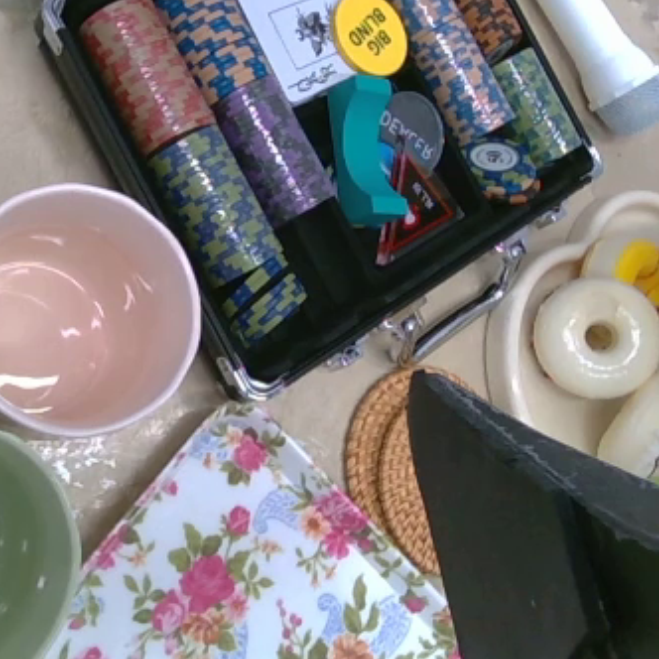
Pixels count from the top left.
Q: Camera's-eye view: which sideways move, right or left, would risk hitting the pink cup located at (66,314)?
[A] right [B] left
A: [B] left
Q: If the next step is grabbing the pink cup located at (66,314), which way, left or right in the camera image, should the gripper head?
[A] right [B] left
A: [B] left
